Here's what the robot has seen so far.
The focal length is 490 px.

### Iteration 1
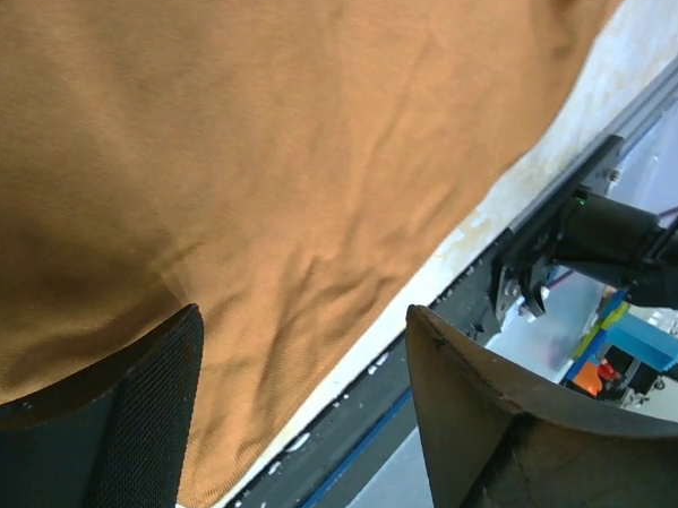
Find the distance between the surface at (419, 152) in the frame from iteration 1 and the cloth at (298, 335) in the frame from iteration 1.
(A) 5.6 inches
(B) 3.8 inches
(B)
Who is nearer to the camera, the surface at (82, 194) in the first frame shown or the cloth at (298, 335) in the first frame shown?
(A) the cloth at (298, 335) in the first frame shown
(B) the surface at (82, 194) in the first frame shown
(B)

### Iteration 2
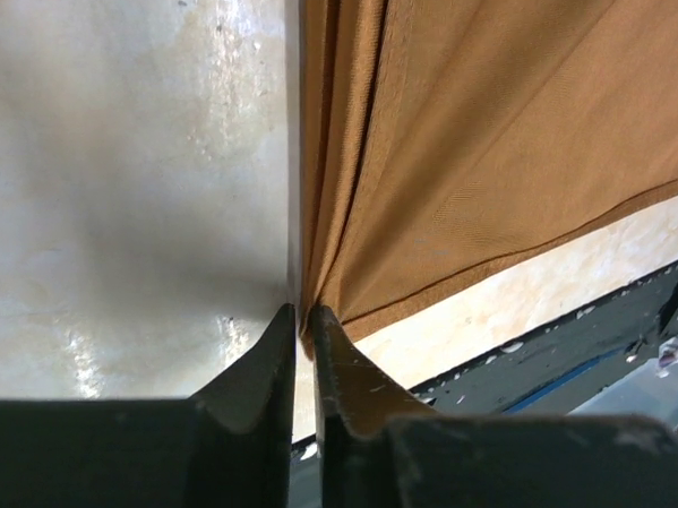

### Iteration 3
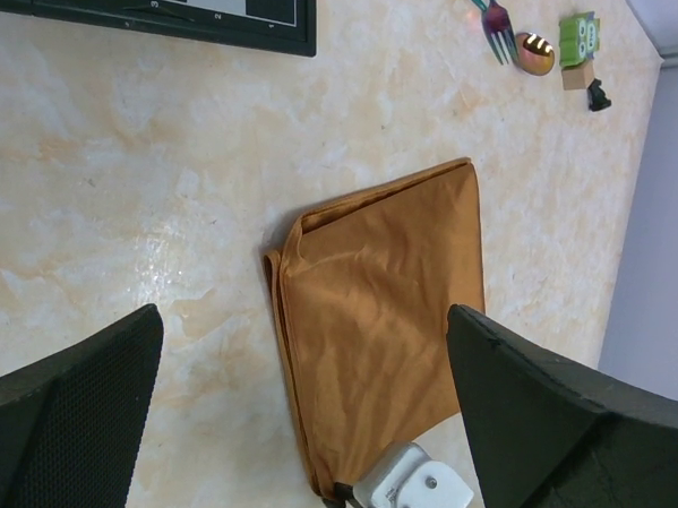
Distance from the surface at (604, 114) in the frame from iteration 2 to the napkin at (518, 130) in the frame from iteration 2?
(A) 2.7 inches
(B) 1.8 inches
(B)

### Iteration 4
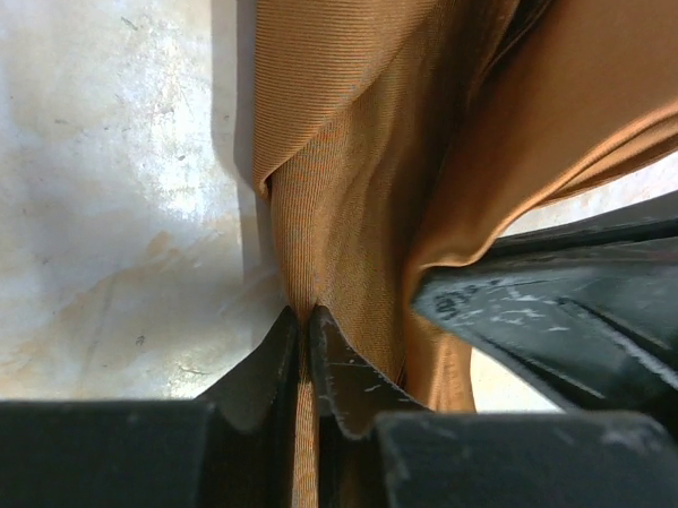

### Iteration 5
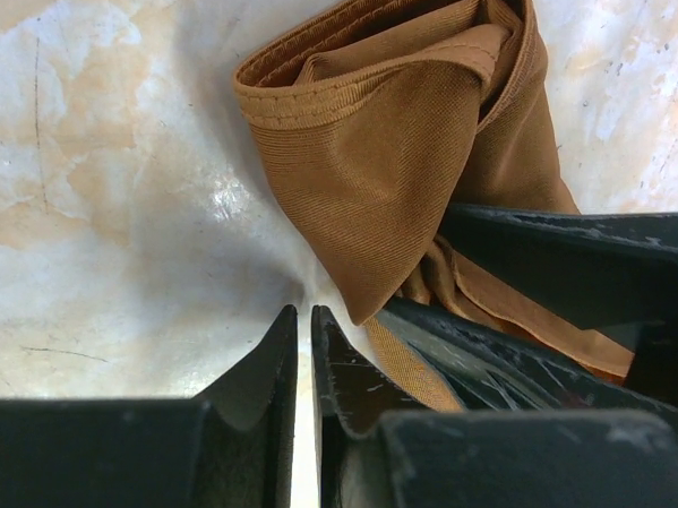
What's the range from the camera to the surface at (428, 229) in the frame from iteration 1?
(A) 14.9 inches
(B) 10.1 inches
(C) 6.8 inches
(B)

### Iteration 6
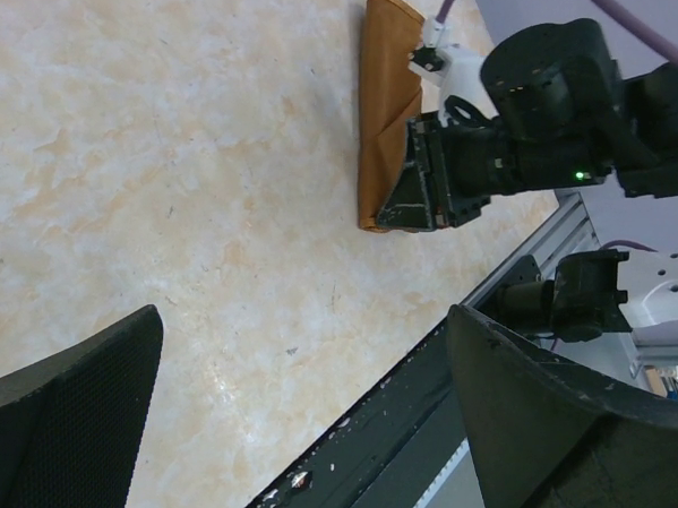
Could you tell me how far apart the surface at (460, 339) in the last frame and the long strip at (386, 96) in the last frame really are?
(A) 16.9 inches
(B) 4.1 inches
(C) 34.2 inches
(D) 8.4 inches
(A)
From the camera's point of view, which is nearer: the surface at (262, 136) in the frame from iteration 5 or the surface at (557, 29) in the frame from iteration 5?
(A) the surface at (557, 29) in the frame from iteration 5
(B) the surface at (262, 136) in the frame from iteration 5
(B)
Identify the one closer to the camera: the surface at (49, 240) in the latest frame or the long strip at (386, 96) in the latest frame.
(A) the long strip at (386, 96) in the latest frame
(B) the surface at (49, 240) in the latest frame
(B)
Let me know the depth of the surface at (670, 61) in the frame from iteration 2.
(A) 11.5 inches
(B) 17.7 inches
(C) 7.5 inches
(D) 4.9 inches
(C)
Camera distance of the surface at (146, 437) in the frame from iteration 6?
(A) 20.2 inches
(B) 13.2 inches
(B)
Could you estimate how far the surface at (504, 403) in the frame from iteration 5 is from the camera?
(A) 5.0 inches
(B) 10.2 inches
(A)
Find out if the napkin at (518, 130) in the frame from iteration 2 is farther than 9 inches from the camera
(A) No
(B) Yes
(A)
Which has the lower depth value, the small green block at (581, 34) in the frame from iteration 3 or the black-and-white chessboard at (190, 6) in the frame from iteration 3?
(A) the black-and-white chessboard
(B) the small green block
(A)
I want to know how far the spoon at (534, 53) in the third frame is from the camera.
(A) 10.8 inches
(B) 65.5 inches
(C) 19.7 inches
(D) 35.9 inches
(C)
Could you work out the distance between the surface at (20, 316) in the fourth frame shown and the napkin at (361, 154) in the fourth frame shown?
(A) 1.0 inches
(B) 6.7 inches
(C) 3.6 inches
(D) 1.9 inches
(C)
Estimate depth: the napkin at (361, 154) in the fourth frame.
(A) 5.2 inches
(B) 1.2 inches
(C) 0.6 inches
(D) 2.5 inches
(A)
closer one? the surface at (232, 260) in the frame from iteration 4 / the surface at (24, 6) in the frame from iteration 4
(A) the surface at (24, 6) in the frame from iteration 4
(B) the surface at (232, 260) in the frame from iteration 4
(A)
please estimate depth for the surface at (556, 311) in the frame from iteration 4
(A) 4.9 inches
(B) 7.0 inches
(A)
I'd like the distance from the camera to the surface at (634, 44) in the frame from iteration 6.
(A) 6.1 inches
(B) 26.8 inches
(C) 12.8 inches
(B)
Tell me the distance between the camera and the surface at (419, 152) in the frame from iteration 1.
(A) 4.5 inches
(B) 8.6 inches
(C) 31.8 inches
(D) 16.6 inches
(B)
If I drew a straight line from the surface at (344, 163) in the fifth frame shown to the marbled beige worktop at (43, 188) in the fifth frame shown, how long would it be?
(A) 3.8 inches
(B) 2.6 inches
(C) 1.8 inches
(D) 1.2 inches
(B)
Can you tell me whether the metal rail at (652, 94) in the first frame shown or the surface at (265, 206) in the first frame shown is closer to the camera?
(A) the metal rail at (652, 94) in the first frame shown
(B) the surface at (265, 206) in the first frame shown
(B)
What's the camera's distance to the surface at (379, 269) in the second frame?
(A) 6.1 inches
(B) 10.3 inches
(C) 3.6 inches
(A)
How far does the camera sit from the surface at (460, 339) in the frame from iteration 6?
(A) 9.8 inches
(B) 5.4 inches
(B)
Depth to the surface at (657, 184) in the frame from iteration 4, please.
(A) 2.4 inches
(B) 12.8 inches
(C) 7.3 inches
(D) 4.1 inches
(B)
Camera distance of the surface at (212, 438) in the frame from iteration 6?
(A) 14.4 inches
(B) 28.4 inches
(A)
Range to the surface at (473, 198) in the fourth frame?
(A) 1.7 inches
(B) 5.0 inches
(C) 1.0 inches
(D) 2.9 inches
(B)
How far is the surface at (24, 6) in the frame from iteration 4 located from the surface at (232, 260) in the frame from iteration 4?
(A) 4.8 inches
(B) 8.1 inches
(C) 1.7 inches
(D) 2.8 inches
(D)
